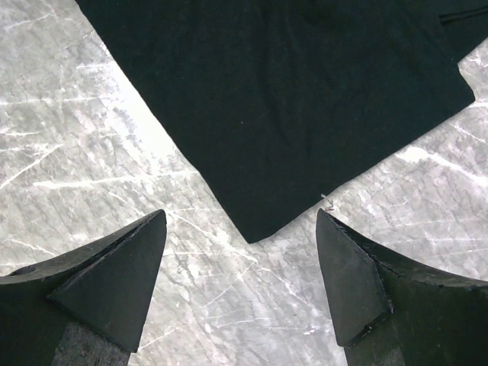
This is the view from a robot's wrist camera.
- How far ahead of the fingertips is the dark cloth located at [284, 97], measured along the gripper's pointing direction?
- 13.8 cm
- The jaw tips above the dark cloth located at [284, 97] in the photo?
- No
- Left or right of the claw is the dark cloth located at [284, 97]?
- Right
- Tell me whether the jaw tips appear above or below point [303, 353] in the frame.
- Above
